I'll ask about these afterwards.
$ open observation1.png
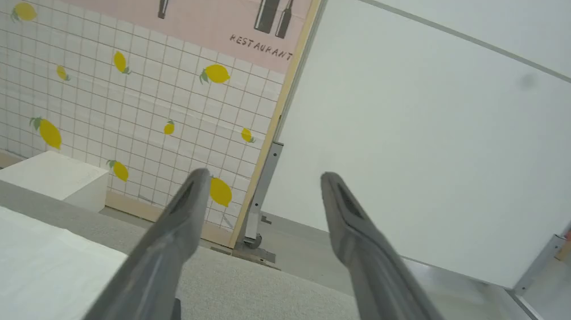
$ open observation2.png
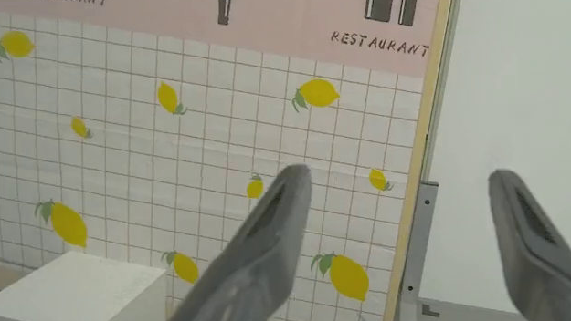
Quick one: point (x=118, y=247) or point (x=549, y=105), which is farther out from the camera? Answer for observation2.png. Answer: point (x=118, y=247)
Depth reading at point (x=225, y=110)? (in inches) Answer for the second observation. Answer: 34.4
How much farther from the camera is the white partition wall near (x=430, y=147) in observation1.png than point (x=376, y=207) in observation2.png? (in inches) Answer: 7.6
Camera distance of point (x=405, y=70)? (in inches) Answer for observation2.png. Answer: 29.8
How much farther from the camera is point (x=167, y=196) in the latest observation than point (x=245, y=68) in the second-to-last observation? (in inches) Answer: 7.9
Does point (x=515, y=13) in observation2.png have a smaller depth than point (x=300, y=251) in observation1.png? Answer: yes
